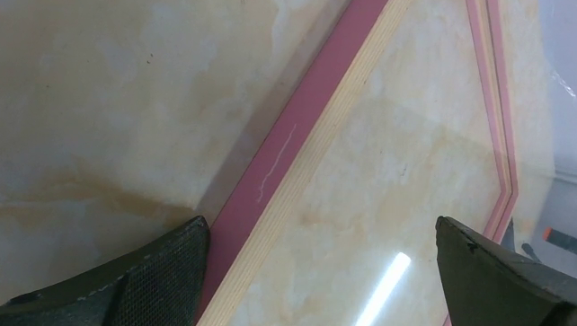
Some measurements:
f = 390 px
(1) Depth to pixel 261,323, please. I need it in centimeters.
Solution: 19.7 centimeters
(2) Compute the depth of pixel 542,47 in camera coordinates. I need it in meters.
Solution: 0.469 meters
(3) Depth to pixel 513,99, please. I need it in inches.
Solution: 16.9 inches
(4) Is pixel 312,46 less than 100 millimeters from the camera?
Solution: nope
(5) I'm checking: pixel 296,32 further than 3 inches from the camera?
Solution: yep
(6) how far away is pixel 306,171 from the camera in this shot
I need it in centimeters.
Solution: 16.5 centimeters
